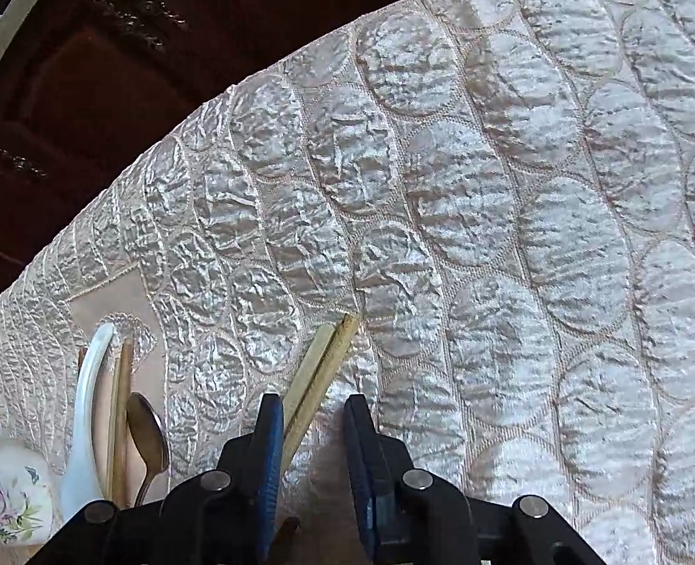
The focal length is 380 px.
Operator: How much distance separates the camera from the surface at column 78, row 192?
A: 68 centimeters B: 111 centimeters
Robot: A
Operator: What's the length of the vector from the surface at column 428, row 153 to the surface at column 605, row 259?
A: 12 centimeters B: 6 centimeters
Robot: B
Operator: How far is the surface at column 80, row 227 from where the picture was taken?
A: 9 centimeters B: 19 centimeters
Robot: B
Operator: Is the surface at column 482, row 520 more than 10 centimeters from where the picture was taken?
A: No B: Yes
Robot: A
